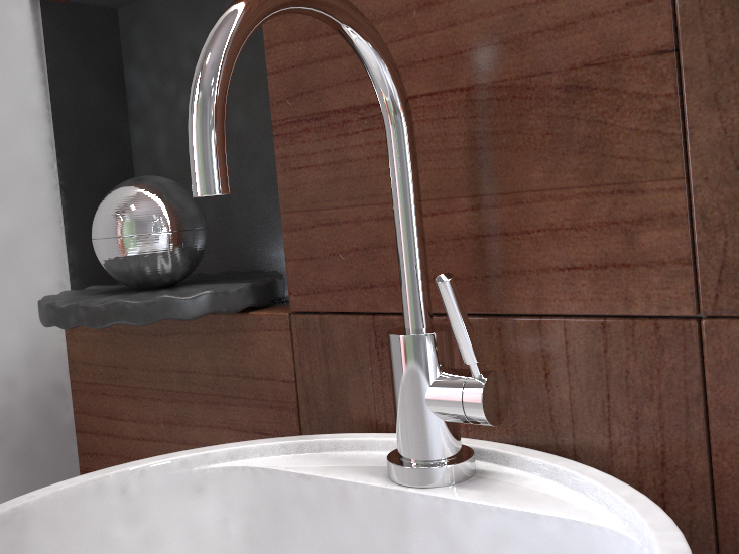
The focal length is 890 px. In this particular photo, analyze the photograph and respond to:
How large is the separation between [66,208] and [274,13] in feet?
1.69

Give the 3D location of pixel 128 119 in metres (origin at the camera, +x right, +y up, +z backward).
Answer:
(-0.27, 0.18, -0.98)

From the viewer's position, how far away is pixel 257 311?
75 centimetres

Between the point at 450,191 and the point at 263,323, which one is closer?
the point at 450,191

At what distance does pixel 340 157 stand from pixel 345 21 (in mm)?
159

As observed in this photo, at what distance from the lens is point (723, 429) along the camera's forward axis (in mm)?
528

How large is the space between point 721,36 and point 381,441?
345 millimetres

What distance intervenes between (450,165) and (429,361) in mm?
137

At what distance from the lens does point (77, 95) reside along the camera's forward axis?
920mm

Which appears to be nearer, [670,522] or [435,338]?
[670,522]

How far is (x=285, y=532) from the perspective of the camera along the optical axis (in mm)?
635

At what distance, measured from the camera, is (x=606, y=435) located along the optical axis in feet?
1.87

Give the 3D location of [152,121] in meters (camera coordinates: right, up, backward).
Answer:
(-0.24, 0.17, -0.96)

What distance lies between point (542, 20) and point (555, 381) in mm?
229

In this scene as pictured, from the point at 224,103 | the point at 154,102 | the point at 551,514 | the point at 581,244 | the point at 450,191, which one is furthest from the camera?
the point at 154,102

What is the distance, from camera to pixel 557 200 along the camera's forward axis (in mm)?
569

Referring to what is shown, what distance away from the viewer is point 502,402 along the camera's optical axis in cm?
56

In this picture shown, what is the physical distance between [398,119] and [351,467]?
9.4 inches

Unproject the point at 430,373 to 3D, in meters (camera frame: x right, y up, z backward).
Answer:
(0.04, -0.06, -0.57)

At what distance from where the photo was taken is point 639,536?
18.4 inches

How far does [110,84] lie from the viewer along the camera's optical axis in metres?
0.96

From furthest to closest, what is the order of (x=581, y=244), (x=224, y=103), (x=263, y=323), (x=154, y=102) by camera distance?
(x=154, y=102) > (x=263, y=323) > (x=581, y=244) > (x=224, y=103)

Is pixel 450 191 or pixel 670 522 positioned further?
pixel 450 191
